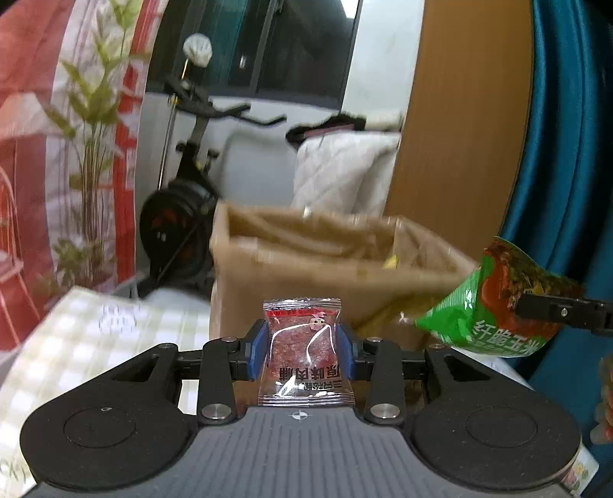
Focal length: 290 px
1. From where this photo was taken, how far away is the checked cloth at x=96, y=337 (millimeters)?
358 mm
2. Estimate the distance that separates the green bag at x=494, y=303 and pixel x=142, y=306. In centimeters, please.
52.1 cm
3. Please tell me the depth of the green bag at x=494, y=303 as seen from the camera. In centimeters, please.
16.8 cm
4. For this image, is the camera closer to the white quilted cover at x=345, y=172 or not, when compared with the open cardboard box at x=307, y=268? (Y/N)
N
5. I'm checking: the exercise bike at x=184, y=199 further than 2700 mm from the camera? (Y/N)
N
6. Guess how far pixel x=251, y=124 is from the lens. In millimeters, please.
1201 mm
